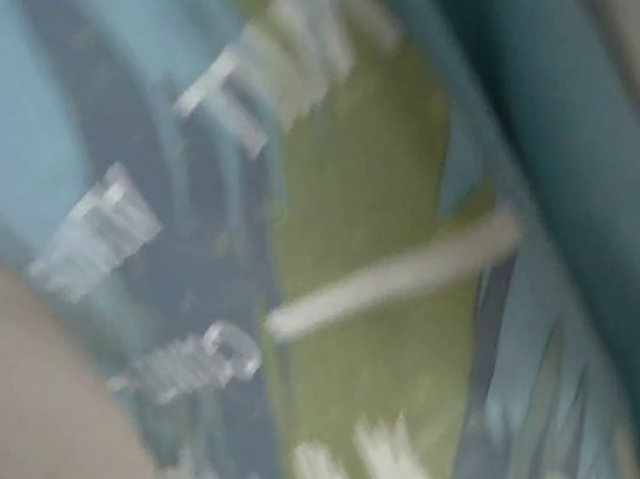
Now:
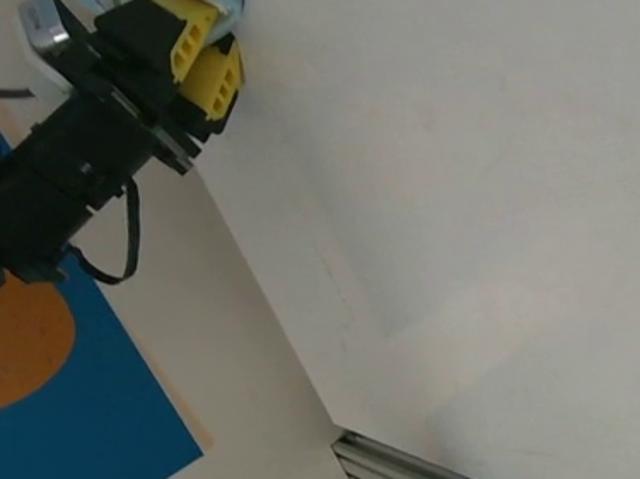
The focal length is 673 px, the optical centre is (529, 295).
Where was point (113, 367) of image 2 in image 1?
out of view
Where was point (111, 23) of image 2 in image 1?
moved
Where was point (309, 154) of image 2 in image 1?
out of view
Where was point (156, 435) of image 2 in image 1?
out of view
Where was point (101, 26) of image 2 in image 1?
moved
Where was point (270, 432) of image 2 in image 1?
out of view
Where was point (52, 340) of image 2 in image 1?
out of view
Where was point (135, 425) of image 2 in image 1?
out of view
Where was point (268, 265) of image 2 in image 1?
out of view
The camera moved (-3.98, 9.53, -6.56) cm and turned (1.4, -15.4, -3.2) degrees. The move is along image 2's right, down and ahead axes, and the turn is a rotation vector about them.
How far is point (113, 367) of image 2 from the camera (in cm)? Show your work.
Match in image 1: out of view, so can't triangulate
Depth ≈ 67.6 cm
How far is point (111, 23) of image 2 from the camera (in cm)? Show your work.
Match in image 1: it moved, so can't triangulate
Depth ≈ 40.1 cm
